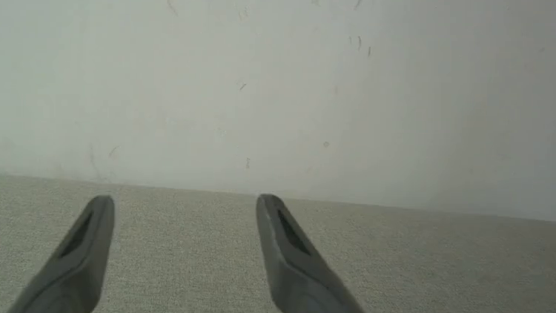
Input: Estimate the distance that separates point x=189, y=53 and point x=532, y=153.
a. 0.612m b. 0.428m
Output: a
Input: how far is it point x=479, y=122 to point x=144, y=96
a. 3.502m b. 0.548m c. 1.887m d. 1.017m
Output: b
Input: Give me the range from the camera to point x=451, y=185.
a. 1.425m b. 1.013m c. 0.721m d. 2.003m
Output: c
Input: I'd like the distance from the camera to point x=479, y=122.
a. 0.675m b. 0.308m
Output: a
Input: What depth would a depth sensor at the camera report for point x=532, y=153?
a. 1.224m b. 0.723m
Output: b
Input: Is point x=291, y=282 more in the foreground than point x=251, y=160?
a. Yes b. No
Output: a
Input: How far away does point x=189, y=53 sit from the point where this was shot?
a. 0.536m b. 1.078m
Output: a
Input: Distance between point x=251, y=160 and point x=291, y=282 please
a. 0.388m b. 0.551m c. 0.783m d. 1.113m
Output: b
